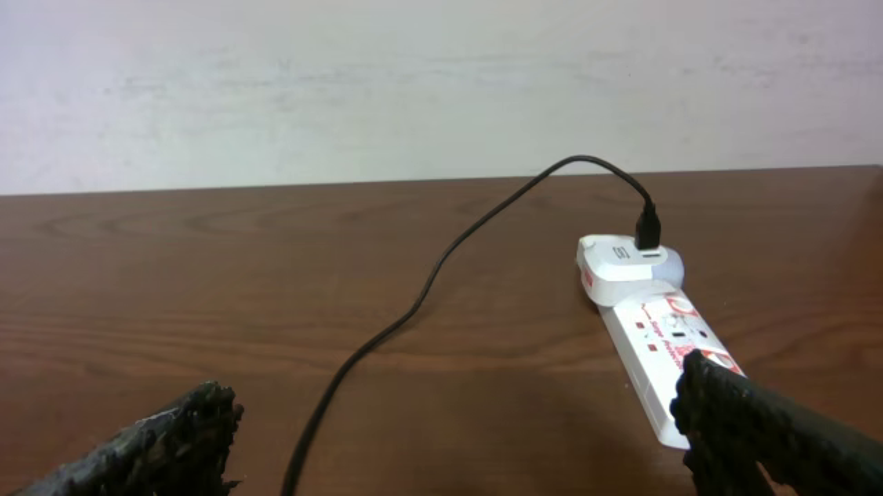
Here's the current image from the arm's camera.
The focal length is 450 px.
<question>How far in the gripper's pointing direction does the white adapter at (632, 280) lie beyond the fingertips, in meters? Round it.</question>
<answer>about 0.21 meters</answer>
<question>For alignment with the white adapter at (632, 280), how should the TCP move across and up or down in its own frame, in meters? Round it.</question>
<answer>0.14 meters right, 0.08 meters down</answer>
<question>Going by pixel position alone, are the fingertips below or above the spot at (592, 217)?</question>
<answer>below</answer>
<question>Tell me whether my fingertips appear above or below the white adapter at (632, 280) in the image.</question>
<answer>below</answer>
